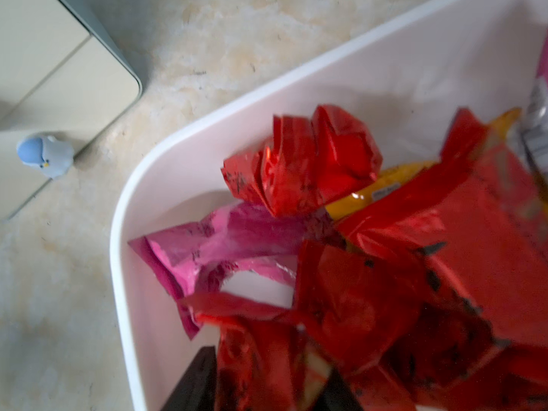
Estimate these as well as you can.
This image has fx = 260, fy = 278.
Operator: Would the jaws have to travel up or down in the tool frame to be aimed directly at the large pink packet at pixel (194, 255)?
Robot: up
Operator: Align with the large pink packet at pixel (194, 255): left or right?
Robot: left
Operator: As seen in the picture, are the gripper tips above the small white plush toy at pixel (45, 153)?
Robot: no
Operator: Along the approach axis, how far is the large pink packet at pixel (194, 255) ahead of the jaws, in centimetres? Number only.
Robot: 3.3
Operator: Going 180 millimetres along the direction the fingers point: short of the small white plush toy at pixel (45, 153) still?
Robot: no
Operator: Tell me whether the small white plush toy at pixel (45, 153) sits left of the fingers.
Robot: yes
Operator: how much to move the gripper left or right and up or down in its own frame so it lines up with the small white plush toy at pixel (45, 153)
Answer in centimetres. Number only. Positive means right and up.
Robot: (-14.5, 4.5)
